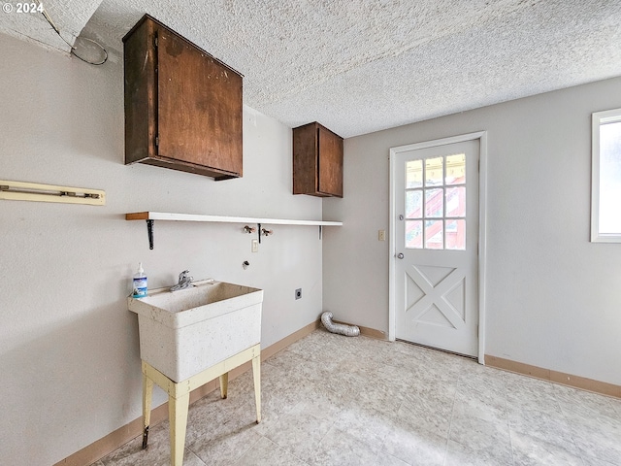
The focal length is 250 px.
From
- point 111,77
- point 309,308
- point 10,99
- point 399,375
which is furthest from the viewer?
point 309,308

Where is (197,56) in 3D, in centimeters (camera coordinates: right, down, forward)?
(-66, -102, 142)

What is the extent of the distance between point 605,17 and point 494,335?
2.20 meters

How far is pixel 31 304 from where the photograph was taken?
1151 mm

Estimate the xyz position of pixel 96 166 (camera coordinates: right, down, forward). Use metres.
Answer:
(-1.16, -0.36, 1.34)

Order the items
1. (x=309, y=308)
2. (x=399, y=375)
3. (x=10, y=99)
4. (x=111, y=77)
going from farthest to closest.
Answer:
(x=309, y=308)
(x=399, y=375)
(x=111, y=77)
(x=10, y=99)

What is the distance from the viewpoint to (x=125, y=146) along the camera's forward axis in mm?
1417

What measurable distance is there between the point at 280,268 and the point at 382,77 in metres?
1.83

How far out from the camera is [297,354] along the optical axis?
7.82 ft

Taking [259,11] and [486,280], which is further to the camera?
[486,280]

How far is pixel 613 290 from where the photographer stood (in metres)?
1.77

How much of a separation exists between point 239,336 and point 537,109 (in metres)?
2.82

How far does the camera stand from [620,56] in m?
1.53

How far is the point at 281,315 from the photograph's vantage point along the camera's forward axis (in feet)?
8.25

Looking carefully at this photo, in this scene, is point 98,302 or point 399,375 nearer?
point 98,302

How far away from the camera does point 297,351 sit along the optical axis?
96.2 inches

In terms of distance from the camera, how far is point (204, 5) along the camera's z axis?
115cm

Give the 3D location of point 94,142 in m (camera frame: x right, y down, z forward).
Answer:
(-1.17, -0.49, 1.33)

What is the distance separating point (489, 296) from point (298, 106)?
240 cm

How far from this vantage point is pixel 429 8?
3.83ft

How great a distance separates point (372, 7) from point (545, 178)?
74.3 inches

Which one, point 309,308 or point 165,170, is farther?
point 309,308

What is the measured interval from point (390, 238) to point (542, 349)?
59.2 inches
